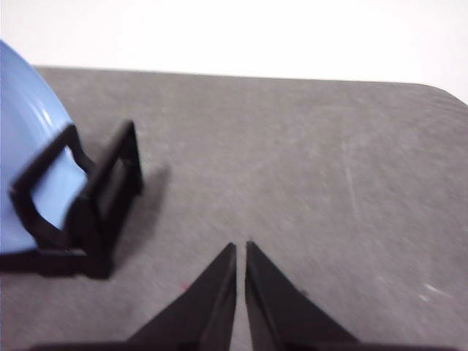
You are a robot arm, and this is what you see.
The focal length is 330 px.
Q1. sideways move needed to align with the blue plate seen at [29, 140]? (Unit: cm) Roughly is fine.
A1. Left by 19 centimeters.

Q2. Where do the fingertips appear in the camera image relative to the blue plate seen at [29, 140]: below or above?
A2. Below.

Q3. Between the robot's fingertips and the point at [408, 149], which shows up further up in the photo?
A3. The point at [408, 149].

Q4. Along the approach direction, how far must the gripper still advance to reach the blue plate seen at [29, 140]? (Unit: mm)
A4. 193 millimeters.

